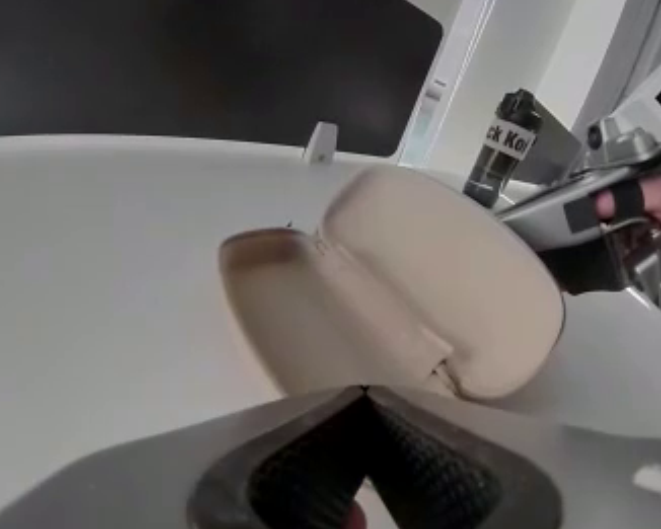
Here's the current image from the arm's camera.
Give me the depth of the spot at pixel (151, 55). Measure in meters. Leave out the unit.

0.249

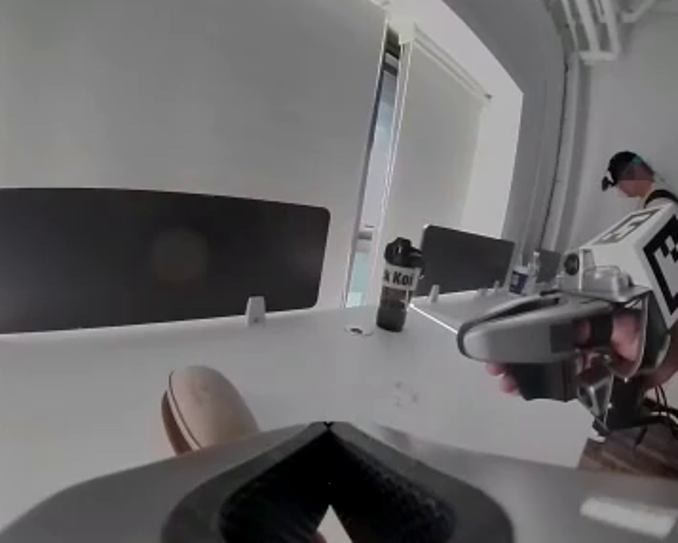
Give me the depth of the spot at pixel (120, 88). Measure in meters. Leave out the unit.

0.472

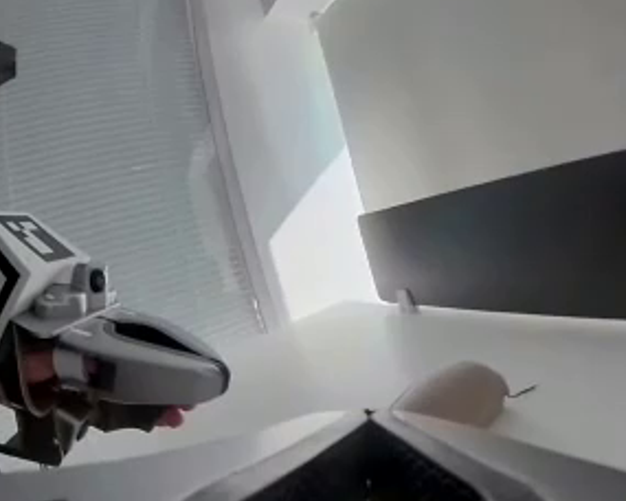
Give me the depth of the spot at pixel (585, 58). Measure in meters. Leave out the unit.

0.431

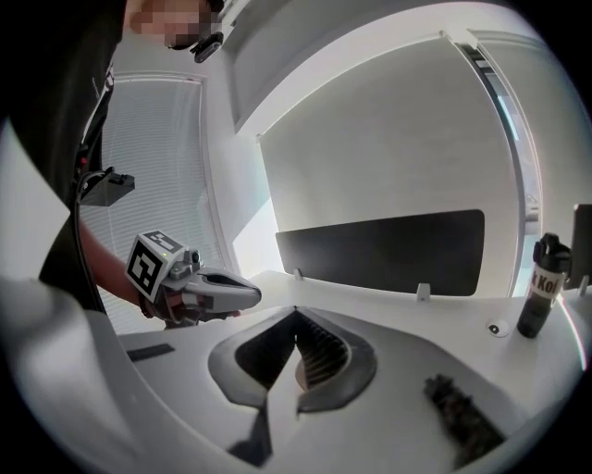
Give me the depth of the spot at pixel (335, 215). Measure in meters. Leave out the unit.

0.686

